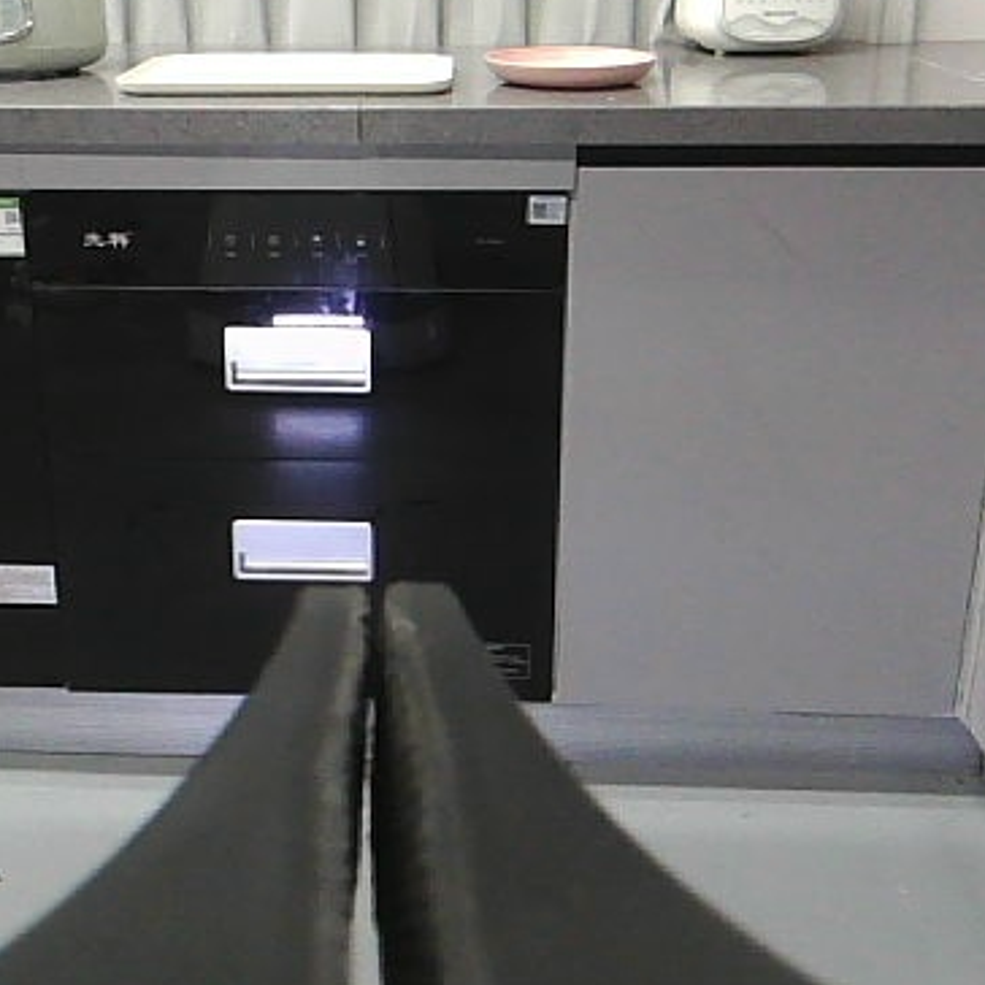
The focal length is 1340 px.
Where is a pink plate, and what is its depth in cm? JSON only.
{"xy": [531, 66], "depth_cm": 148.0}
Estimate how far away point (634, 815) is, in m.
1.577
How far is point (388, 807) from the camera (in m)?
0.102
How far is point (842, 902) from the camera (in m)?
1.437
